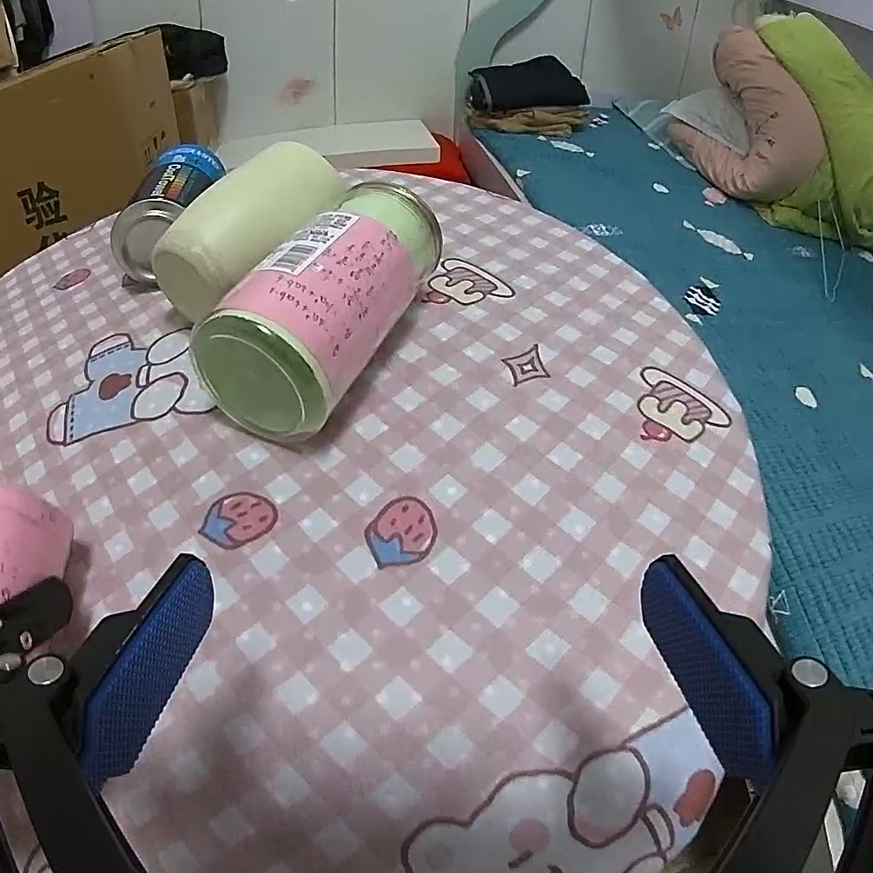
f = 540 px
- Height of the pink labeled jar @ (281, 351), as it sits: 6.7 cm
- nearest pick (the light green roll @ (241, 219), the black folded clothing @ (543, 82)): The light green roll
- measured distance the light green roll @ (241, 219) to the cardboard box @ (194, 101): 119.9 cm
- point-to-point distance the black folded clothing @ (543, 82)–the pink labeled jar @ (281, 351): 144.3 cm
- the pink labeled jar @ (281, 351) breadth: 6.3 cm
